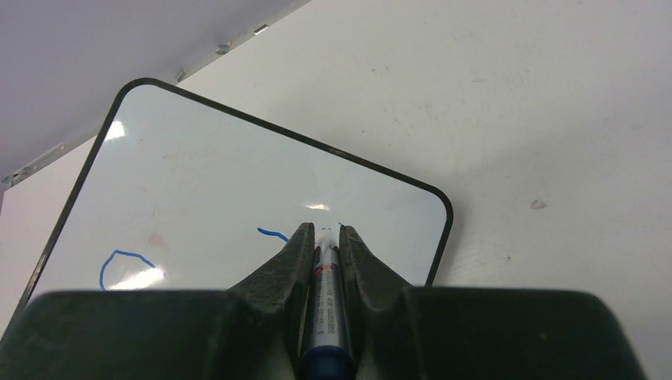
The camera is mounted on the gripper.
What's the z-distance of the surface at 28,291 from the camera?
26.2 cm
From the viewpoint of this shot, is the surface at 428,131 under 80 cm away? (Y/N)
Y
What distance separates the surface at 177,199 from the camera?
27.6 cm
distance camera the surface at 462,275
30.5 cm
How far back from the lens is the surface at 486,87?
34.7 cm
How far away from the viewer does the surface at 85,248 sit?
26.7 cm
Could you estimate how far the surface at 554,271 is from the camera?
27.6 cm
